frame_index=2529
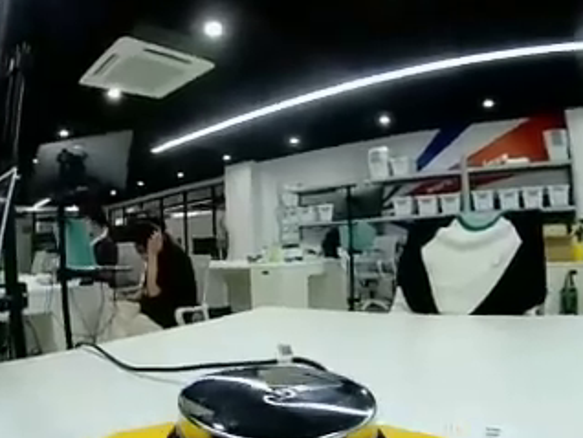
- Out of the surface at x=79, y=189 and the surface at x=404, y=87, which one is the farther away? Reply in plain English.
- Looks like the surface at x=404, y=87.
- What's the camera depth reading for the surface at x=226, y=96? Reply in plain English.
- I'd estimate 14.6 ft.
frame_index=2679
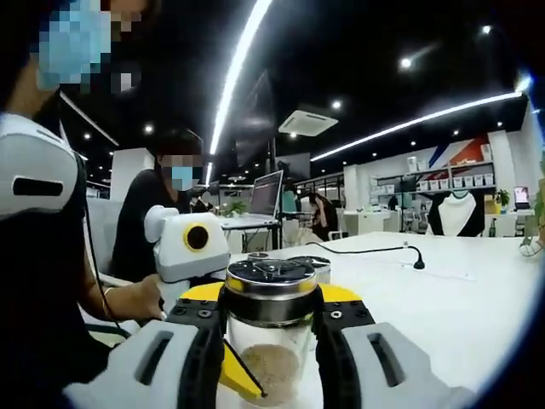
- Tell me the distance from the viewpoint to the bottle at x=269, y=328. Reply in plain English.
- About 0.3 ft.
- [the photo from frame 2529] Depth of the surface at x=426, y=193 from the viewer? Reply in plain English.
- I'd say 16.5 ft.
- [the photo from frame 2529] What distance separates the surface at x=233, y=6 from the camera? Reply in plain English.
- I'd say 8.9 ft.
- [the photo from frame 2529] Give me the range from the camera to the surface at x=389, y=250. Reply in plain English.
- About 15.7 ft.
